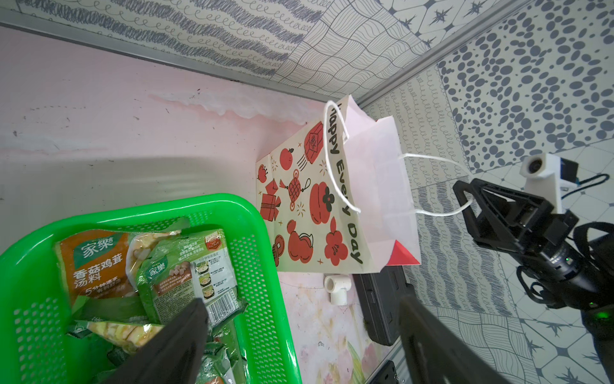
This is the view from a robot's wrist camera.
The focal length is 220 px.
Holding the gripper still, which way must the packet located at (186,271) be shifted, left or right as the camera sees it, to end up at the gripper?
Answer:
right
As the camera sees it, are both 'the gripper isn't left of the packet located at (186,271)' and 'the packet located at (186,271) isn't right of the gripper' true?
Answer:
yes
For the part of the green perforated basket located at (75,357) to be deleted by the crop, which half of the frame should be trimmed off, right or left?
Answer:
left
